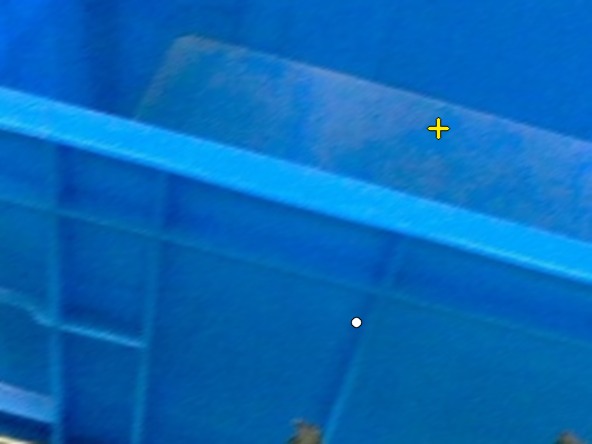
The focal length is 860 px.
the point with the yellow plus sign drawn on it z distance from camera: 53.5 cm.
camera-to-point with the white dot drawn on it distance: 24.5 cm.
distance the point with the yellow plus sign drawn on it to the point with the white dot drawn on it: 31.0 cm.
